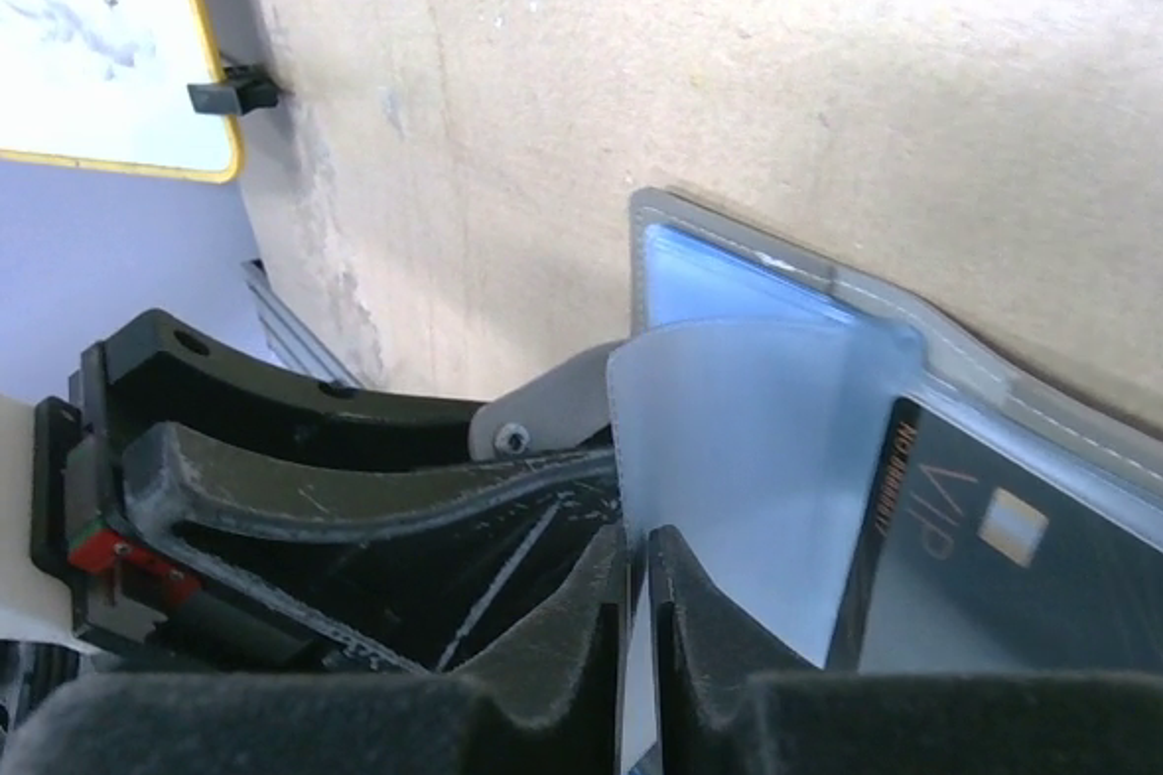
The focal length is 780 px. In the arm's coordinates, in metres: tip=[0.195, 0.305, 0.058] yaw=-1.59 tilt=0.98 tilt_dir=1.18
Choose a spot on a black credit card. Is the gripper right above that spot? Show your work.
Black credit card: at (982, 568)
Where the gripper would land: (733, 494)
Error right in the picture ≈ 0.046 m
Error up in the picture ≈ 0.004 m
Picture right, in the arm's axes = (cos(yaw), sin(yaw)) = (cos(-1.59), sin(-1.59)) = (-0.019, -1.000)
Picture up, in the arm's axes = (-sin(yaw), cos(yaw)) = (1.000, -0.019)
Move = error right × picture right + error up × picture up = 0.046 × (-0.019, -1.000) + 0.004 × (1.000, -0.019) = (0.003, -0.046) m
Goal = tip + move = (0.195, 0.305) + (0.003, -0.046) = (0.198, 0.259) m
Length of the move = √(0.003² + (-0.046)²) = 0.046 m
Lined up (within 0.02 m)? 0.046 ≥ 0.02, so no
